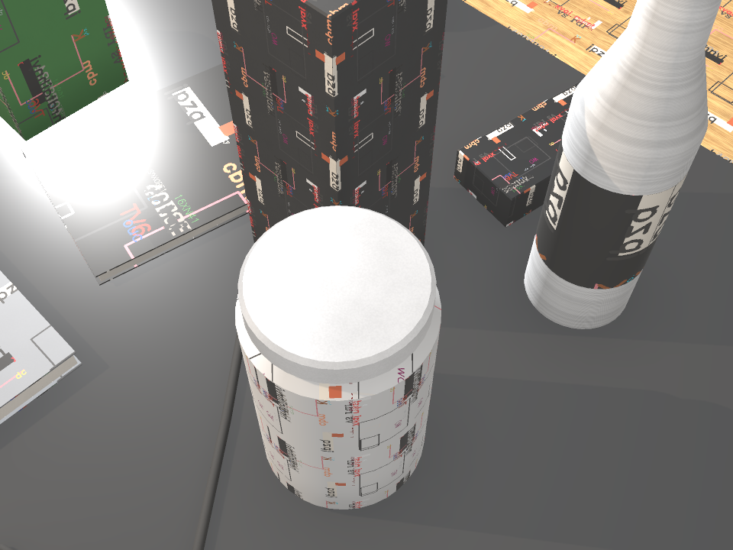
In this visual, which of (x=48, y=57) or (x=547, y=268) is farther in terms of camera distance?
(x=48, y=57)

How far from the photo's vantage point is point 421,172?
0.441 meters

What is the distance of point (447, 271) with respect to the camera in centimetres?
49.8

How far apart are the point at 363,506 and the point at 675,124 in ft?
0.738

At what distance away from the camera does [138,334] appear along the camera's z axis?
0.473 metres

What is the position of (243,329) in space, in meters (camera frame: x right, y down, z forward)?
(-0.048, 0.021, 0.329)

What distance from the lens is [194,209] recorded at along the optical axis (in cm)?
51.2

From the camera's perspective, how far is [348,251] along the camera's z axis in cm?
32.9

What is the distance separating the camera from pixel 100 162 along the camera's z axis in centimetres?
53.4

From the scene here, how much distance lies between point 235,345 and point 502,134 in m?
0.208

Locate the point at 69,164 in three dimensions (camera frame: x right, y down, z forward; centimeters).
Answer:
(-18.6, -6.9, 53.3)

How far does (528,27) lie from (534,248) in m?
1.234

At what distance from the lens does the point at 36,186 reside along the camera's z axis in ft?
1.755

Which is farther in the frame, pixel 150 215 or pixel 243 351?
pixel 150 215

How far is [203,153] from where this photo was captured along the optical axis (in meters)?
0.539

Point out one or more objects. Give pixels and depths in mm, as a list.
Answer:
- book [145,174]: 528 mm

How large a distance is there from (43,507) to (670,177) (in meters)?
0.334

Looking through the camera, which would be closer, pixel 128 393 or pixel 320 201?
pixel 320 201
